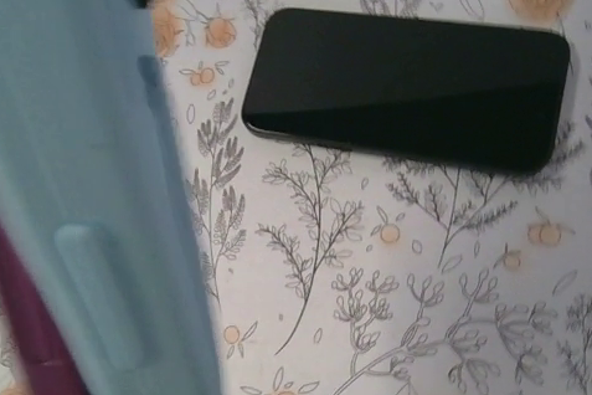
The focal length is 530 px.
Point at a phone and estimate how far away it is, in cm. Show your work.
Pixel: (433, 92)
Edges: (252, 72), (561, 106)
Size in the image = sqrt((561 - 252)^2 + (106 - 72)^2) = 311 px
Physical size ≈ 14.7 cm
Depth = focal length * physical size / size in the image = 530 * 14.7 / 311 = 25.1 cm
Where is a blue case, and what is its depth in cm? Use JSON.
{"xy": [25, 24], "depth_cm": 3.6}
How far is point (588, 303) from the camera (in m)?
0.23
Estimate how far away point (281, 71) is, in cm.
27.2
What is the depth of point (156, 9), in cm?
30.4
